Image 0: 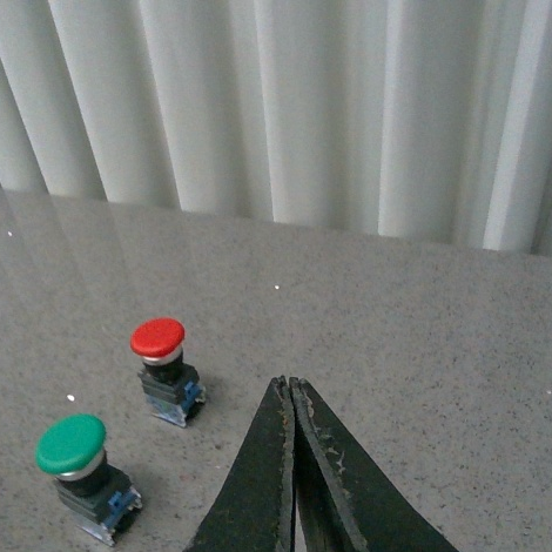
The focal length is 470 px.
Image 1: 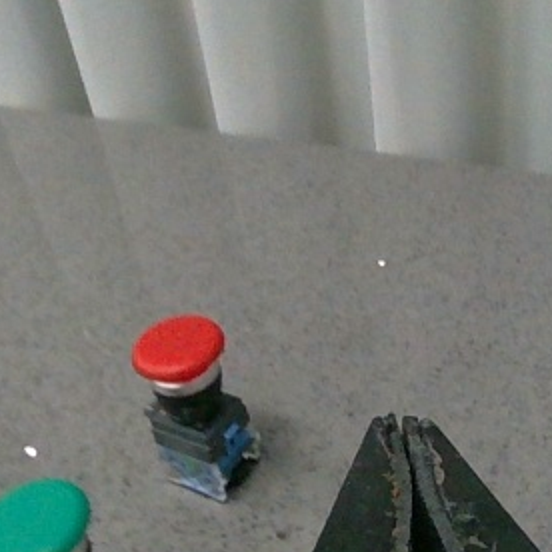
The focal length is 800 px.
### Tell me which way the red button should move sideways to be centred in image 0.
right

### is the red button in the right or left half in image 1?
left

